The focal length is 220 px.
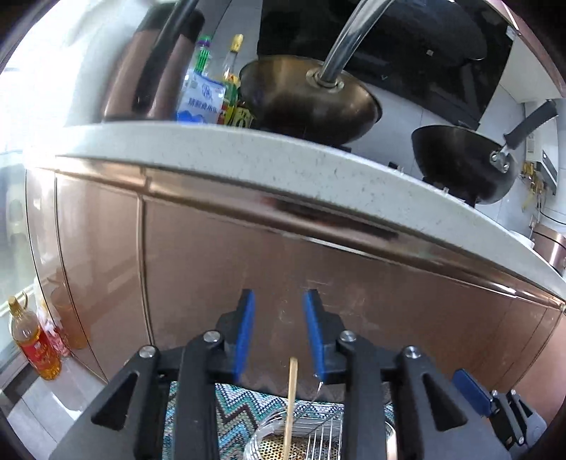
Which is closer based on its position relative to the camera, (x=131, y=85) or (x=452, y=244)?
(x=452, y=244)

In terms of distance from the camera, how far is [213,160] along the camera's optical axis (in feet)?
0.588

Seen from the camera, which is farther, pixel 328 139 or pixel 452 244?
pixel 328 139

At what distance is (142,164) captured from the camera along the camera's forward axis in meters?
0.191

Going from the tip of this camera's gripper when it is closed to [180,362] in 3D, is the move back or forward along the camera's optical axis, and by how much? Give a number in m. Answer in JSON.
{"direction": "back", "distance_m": 0.071}

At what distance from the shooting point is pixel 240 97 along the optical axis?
568mm

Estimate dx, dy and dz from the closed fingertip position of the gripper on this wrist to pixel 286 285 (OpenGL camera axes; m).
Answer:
(0.006, -0.012, -0.085)

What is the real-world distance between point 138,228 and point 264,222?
15.4 centimetres

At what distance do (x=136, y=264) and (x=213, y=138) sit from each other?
186 millimetres

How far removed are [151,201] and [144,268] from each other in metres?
0.088

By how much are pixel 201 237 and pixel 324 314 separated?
156 millimetres

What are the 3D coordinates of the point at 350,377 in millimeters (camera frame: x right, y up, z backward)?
(23, -47, -60)

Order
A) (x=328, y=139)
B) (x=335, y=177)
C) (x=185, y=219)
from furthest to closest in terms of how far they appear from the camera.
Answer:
(x=328, y=139)
(x=185, y=219)
(x=335, y=177)

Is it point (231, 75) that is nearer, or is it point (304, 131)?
point (304, 131)

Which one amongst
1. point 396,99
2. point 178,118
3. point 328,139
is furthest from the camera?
point 396,99

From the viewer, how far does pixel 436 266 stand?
18.9 centimetres

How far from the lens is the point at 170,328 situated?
261 mm

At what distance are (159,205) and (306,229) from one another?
0.155 meters

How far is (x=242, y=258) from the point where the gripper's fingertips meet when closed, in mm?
90

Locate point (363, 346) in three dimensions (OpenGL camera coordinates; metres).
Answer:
(0.033, -0.042, -0.073)

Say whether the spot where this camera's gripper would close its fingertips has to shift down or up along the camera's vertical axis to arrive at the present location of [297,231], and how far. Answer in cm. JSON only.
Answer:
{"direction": "up", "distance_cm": 4.1}

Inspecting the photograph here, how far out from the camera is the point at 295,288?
8.48 inches

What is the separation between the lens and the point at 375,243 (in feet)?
0.624

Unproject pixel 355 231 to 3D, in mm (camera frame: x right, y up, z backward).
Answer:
(68, 6, -189)

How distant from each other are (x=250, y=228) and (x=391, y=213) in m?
0.129

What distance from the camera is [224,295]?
229mm

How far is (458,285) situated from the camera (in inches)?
7.57
